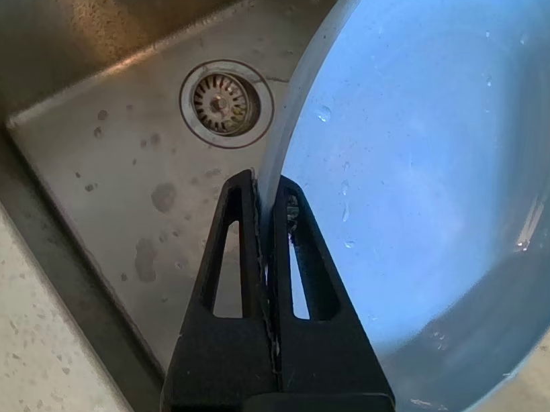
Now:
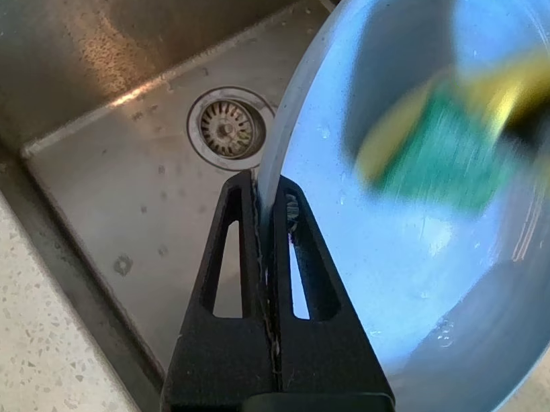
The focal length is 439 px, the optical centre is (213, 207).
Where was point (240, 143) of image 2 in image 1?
[234, 119]
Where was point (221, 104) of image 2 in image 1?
[216, 77]
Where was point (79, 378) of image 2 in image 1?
[65, 370]
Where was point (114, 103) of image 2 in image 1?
[104, 73]
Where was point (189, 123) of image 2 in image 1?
[182, 96]
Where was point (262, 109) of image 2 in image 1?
[257, 84]
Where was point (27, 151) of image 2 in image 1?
[12, 122]
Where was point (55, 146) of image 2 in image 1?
[41, 118]
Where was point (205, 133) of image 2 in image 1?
[198, 108]
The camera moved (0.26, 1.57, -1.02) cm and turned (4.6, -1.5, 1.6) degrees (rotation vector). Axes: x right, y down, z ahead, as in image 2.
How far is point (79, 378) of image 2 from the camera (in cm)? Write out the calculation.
Match in image 1: (65, 370)
Lens distortion: small
Corrected for the turn = (65, 370) rotated by (-4.6, 1.5, -1.6) degrees = (78, 414)
Parallax in y = 414 − 378 = 36 px
Pixels from centre = 414 − 207 = 207 px
Depth = (focal length × move down − pixels from centre × move ahead) ÷ parallax = (439 × 1.57 − 207 × (-1.02)) ÷ 36 = (689.23 − (-211.14)) ÷ 36 = 900.37 ÷ 36 = 25.0 cm
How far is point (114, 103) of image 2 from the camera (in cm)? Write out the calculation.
Match in image 1: (104, 73)
Lens distortion: small
Corrected for the turn = (104, 73) rotated by (-4.6, 1.5, -1.6) degrees = (115, 114)
Parallax in y = 114 − 103 = 11 px
Pixels from centre = 114 − 207 = -93 px
Depth = (focal length × move down − pixels from centre × move ahead) ÷ parallax = (439 × 1.57 − (-93) × (-1.02)) ÷ 11 = (689.23 − 94.86) ÷ 11 = 594.37 ÷ 11 = 54.0 cm
